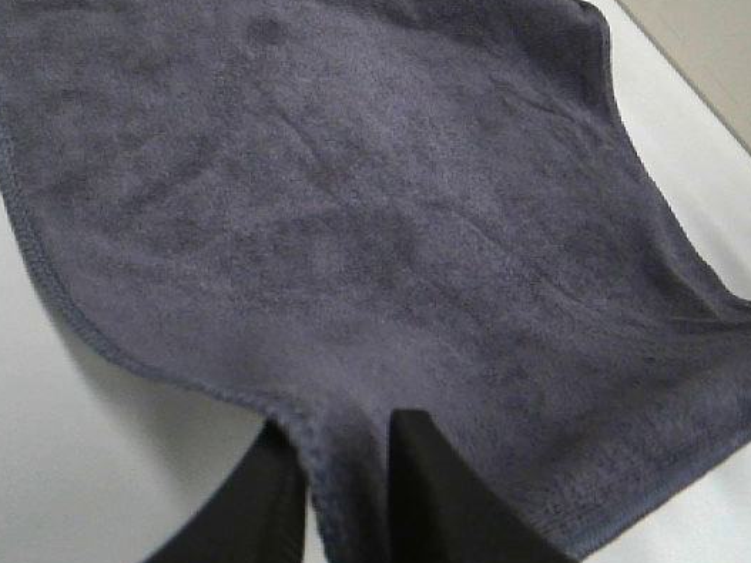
Lining the jaws up with the charcoal towel at (x=327, y=198) requires a translation of 5 millimetres to the left and 2 millimetres up.
The forward distance from the fingertips along the gripper's pointing direction to the charcoal towel at (x=327, y=198) is 176 millimetres.
